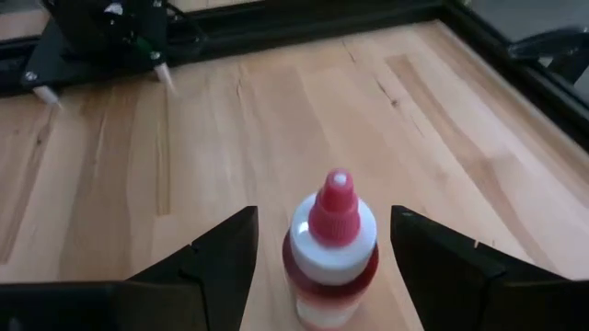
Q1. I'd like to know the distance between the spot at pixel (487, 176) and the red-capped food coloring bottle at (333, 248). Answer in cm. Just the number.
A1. 17.9

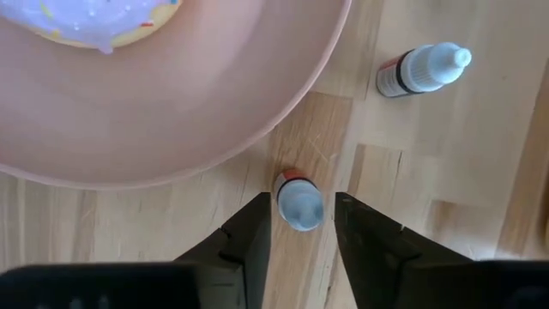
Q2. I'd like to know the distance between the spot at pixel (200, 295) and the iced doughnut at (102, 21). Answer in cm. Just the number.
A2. 10.1

